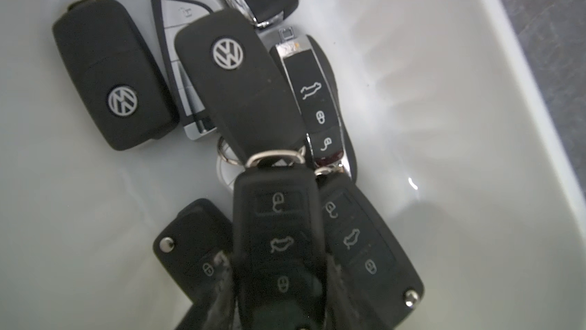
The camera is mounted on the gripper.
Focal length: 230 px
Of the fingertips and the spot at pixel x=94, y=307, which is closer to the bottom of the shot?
The spot at pixel x=94, y=307.
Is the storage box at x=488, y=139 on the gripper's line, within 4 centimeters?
No.
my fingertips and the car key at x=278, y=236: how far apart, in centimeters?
2.0
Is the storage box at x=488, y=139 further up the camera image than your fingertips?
Yes.
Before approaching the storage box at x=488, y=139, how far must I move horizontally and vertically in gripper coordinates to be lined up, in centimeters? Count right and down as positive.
8.7, -4.3
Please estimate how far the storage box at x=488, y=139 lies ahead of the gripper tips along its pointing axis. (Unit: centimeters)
2.2
